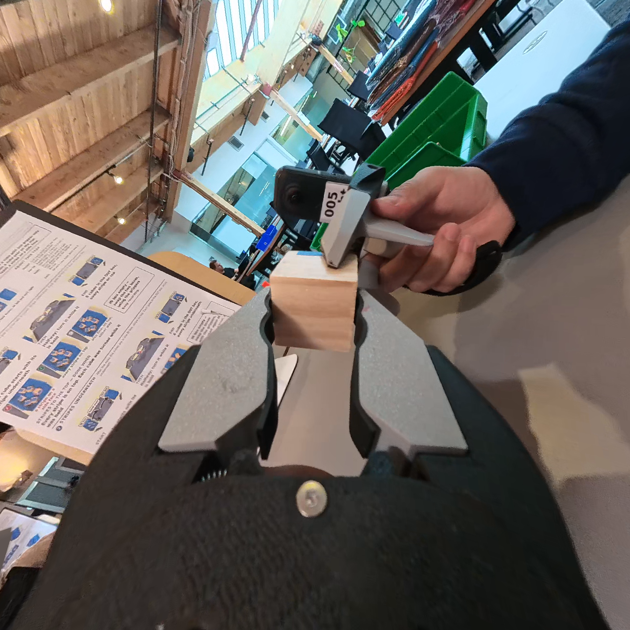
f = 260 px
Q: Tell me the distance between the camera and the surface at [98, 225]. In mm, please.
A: Somewhere near 4636 millimeters.
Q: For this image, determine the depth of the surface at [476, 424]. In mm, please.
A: 67 millimeters or so.
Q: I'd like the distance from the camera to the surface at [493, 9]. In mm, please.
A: It's about 1152 millimeters away.
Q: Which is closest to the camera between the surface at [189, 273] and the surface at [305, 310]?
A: Closer: the surface at [305, 310]
